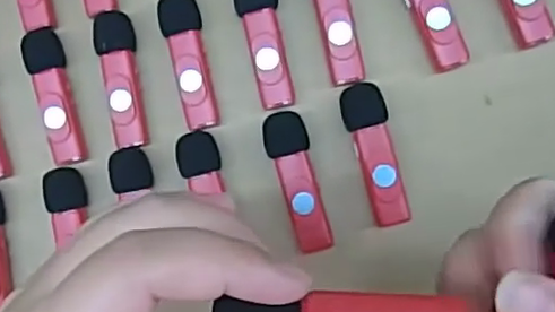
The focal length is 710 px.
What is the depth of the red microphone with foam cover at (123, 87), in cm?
34.2
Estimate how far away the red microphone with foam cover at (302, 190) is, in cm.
32.9
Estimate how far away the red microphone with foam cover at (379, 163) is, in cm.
32.5
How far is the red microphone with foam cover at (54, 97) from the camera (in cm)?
34.6
